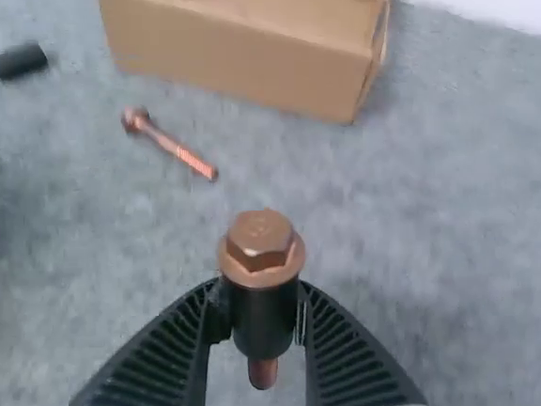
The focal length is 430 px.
The nearer to the camera, of the spot at (x=322, y=404) and the spot at (x=21, y=299), is the spot at (x=322, y=404).
Of the spot at (x=154, y=372) and the spot at (x=385, y=179), the shallower in depth is the spot at (x=154, y=372).
The estimated depth of the spot at (x=73, y=289) from the camera is 229 mm.
The estimated depth of the spot at (x=154, y=333) from the camera is 99 mm.
